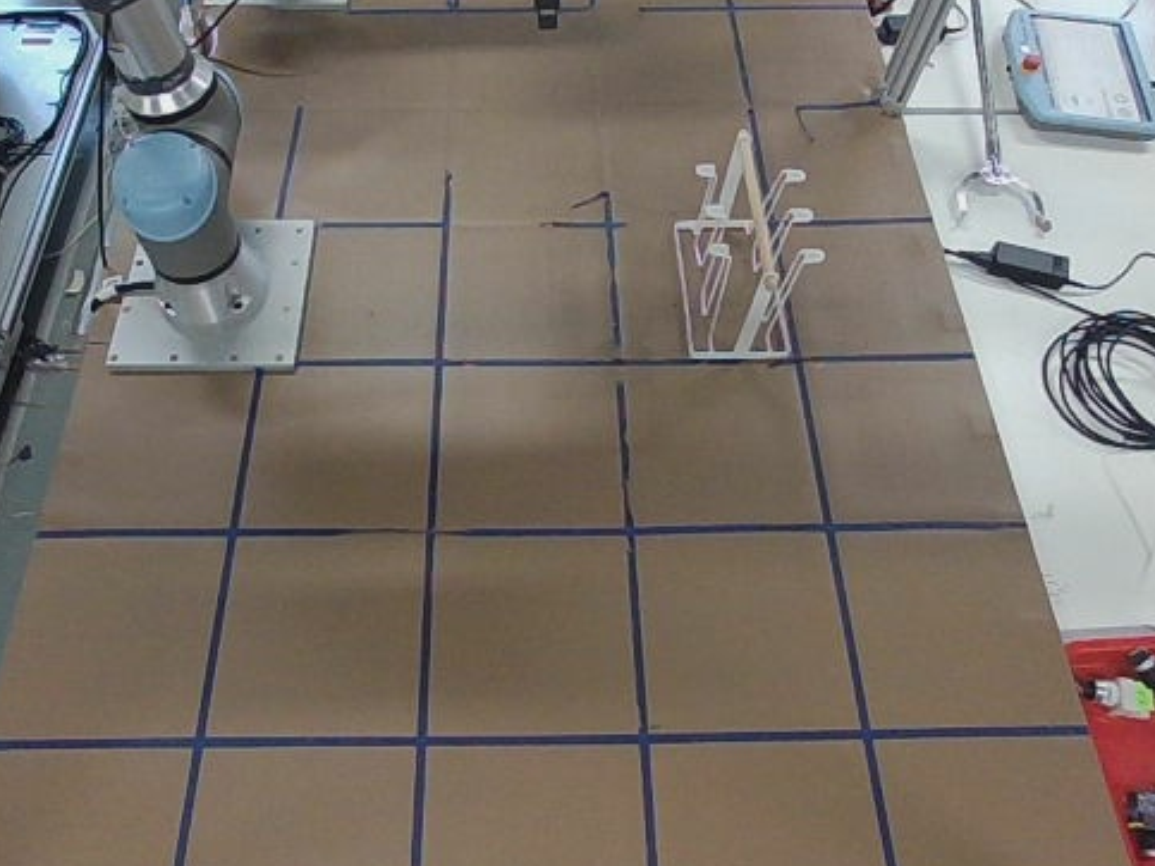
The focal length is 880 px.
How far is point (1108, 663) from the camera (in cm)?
103.6
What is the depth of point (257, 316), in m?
1.200
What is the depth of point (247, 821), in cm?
90.9
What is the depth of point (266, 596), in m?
1.026
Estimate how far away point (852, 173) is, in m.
1.342
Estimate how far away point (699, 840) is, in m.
0.893
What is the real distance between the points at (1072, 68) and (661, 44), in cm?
71.4
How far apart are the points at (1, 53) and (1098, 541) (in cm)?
280.2
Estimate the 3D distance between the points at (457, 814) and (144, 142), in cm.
83.7
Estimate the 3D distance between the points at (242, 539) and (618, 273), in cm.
61.8
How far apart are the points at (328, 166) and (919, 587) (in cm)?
100.7
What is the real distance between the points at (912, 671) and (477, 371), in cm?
62.7
